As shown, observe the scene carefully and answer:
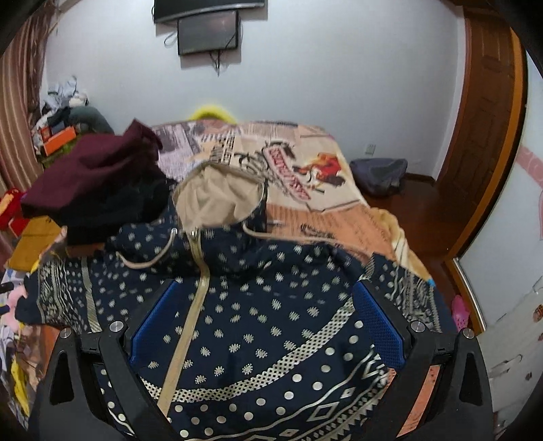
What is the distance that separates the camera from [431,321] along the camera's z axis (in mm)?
197

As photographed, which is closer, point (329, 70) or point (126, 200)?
point (126, 200)

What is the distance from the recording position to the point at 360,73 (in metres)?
1.041

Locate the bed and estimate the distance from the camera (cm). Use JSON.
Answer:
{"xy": [305, 217], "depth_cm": 41.5}

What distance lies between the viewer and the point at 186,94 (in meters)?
1.156

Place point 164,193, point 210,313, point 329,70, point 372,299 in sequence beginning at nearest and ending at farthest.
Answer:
1. point 372,299
2. point 210,313
3. point 164,193
4. point 329,70

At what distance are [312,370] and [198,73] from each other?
5.047 feet

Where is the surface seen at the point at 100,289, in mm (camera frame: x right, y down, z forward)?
(-259, 99, 245)

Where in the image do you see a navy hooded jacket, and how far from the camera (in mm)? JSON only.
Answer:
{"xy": [272, 326], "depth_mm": 199}

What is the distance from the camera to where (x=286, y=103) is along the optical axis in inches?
48.94

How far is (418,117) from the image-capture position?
1206 mm

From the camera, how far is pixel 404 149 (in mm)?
1423

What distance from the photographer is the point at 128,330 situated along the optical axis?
0.204ft

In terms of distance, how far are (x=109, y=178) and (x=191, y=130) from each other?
493mm

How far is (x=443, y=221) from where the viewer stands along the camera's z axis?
1208 mm

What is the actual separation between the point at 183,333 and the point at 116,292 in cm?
13.4

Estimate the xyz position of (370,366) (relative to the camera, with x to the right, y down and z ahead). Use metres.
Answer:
(0.094, 0.125, 0.138)

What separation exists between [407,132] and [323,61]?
90.7 centimetres

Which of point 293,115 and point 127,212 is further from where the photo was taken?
point 293,115
